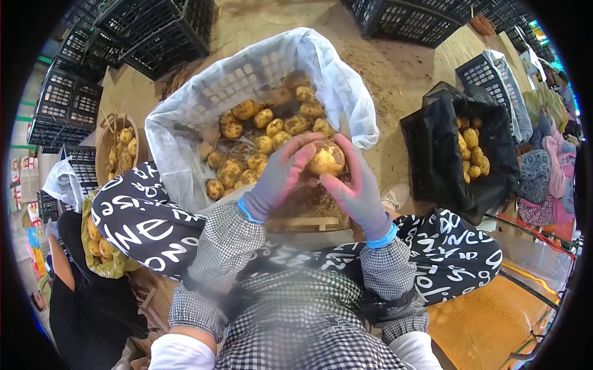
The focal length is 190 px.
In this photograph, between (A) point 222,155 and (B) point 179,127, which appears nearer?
(B) point 179,127

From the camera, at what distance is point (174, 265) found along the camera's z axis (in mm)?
267

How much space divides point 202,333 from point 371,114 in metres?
0.500

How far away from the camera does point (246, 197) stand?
0.282m

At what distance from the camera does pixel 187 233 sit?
0.289 m

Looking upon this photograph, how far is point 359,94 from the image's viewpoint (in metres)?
0.365

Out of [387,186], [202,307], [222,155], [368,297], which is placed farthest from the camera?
[387,186]

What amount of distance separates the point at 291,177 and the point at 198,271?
0.217 meters

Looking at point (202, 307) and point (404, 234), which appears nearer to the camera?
point (202, 307)

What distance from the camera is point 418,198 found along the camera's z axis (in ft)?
2.234

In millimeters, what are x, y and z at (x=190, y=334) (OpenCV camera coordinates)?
(-144, 191, 162)

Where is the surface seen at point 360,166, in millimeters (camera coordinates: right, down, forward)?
(92, -34, 279)

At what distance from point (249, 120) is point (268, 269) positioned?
534 millimetres

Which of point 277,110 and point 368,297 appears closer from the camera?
point 368,297

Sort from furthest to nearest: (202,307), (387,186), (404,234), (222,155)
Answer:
(387,186), (222,155), (404,234), (202,307)

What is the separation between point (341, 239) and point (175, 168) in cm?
48.2

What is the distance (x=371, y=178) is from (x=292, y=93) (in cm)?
44.7

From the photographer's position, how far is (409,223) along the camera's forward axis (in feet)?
1.477

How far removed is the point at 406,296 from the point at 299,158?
1.053 ft

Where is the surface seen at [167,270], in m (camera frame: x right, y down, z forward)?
(-0.241, 0.149, 0.259)

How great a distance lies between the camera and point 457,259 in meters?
0.267

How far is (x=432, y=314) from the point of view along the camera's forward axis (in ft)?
1.684

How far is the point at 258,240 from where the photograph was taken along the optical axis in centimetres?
29.0
